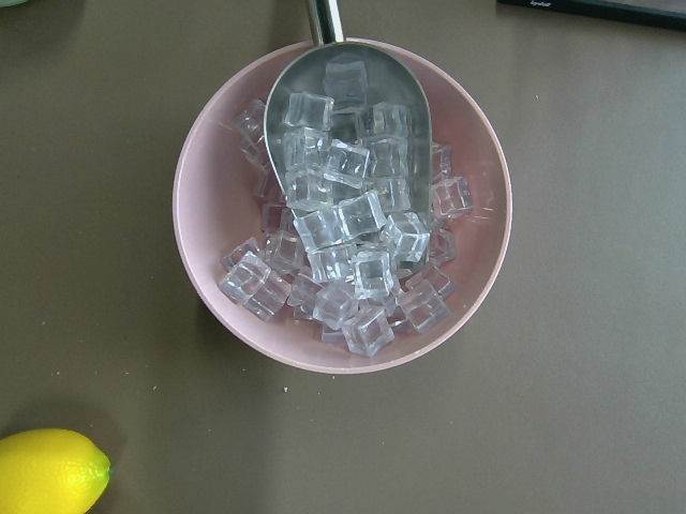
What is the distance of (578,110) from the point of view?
15.74 inches

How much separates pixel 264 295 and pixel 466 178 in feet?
0.510

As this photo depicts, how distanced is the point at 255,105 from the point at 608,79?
0.946 feet

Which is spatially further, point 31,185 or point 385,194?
point 31,185

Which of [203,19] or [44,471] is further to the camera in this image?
[203,19]

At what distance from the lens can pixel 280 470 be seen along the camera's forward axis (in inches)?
14.70

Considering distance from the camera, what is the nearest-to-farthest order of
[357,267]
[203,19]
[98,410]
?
1. [357,267]
2. [98,410]
3. [203,19]

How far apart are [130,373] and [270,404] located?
0.109 m

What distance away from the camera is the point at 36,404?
37.1 cm

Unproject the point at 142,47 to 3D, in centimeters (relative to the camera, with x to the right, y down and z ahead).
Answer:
(-16.1, -16.5, 39.3)

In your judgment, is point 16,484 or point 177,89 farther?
point 177,89

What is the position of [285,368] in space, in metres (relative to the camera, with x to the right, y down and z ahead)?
(-0.045, 0.087, 0.379)

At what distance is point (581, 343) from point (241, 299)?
0.866 ft

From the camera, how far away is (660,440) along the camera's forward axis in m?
0.384

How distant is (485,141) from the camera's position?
0.304 meters

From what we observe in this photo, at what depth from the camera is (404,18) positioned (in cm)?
40.2

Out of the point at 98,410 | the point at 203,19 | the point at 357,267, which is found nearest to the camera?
the point at 357,267

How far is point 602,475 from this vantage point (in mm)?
381

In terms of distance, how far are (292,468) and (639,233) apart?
12.90 inches

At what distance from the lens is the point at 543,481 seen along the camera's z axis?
37.9 centimetres

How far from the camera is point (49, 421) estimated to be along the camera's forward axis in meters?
0.370

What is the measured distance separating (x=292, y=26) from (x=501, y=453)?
374mm

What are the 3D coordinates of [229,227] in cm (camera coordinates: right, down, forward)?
(-8.0, -1.9, 34.5)
